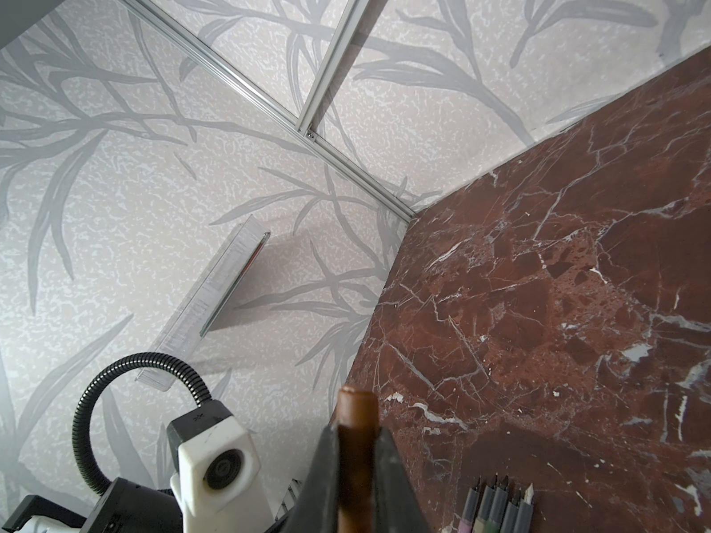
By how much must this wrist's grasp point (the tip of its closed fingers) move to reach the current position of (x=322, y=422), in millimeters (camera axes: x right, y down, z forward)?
(-81, 312, 651)

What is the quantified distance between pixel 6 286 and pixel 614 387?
3.008 feet

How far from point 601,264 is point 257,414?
27.14 inches

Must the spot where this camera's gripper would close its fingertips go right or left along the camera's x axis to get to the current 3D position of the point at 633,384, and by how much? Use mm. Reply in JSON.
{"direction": "right", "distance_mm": 243}

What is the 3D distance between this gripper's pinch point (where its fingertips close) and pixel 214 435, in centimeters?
9.8

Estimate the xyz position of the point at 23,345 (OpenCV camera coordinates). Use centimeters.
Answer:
(-60.7, 13.5, 53.8)

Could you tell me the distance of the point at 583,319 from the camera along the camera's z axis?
1.065 ft

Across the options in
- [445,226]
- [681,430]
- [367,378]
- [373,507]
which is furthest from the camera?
[445,226]

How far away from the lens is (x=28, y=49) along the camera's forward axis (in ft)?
2.01

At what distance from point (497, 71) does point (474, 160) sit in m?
0.19

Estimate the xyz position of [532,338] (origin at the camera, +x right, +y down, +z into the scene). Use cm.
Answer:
(21.2, 8.2, 36.3)

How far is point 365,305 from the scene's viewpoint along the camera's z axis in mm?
846

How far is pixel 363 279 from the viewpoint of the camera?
2.807ft

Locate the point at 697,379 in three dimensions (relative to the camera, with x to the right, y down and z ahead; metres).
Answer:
(0.260, 0.080, 0.231)

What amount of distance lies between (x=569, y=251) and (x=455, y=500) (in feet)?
1.02

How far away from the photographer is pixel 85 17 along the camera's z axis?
664mm

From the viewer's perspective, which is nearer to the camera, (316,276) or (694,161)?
(694,161)

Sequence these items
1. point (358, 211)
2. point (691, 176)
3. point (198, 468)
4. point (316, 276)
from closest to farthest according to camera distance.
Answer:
point (198, 468)
point (691, 176)
point (316, 276)
point (358, 211)

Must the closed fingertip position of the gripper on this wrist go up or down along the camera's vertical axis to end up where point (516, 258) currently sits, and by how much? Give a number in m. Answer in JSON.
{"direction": "up", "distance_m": 0.062}

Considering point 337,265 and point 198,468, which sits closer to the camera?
point 198,468

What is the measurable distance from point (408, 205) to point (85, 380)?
0.86 m

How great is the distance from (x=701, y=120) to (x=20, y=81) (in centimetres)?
109.8

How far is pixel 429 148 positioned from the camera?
71.5 centimetres

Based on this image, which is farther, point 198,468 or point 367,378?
point 367,378

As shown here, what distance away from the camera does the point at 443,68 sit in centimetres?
55.9

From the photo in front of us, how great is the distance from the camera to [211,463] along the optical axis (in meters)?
0.15

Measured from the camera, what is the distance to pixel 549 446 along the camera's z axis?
29.0 centimetres
